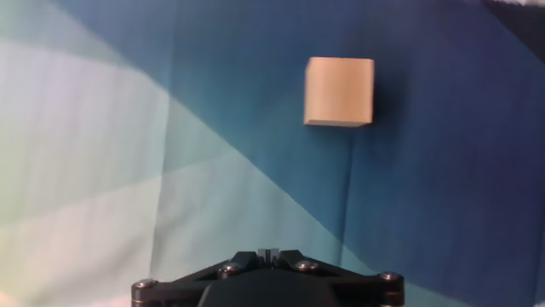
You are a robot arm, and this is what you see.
The depth of the block is 37.3 centimeters.
The estimated width of the block is 6.7 centimeters.
